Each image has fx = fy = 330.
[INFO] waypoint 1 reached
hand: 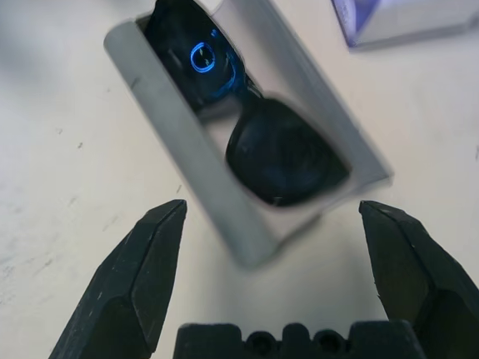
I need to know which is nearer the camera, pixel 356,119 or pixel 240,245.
Pixel 240,245
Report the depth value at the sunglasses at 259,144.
17 centimetres
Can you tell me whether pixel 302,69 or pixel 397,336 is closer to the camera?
Pixel 397,336
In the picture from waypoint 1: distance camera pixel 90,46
21 centimetres
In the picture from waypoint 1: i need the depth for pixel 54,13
21 centimetres
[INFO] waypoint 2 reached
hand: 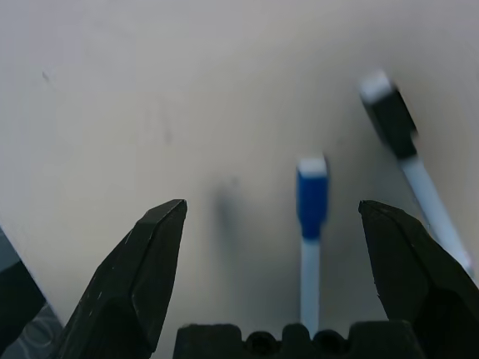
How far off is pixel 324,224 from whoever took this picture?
17 centimetres
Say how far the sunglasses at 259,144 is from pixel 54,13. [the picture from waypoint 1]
16 centimetres
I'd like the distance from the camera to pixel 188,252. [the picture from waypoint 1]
19 centimetres
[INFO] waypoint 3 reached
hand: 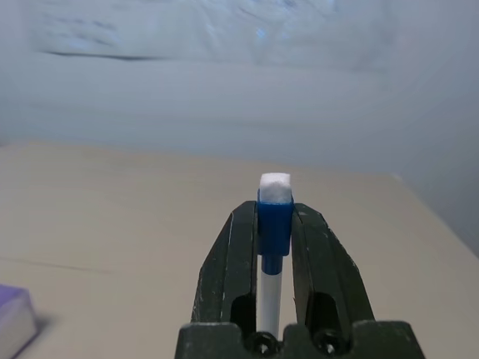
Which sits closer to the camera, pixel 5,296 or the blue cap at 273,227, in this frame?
The blue cap at 273,227
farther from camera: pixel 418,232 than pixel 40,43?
No
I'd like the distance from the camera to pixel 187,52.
123 centimetres
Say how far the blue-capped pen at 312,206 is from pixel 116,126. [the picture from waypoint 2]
10 centimetres
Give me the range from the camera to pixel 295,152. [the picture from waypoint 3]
133 centimetres
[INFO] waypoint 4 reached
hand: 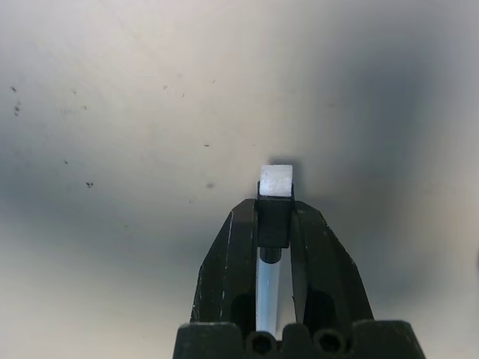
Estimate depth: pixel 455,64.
10 centimetres
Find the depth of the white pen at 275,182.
12 centimetres
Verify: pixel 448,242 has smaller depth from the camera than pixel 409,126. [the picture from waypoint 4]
No
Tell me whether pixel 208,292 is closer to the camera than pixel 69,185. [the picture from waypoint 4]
Yes
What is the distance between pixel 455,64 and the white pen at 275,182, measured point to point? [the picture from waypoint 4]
7 centimetres
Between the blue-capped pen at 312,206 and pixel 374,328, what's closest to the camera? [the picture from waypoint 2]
Pixel 374,328
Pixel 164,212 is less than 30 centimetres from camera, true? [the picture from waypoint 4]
Yes
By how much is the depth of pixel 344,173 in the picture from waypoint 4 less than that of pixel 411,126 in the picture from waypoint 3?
112 centimetres
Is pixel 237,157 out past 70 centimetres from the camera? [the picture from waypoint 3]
Yes
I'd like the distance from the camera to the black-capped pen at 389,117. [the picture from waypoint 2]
15 centimetres
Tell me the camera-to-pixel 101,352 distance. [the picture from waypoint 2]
7 centimetres
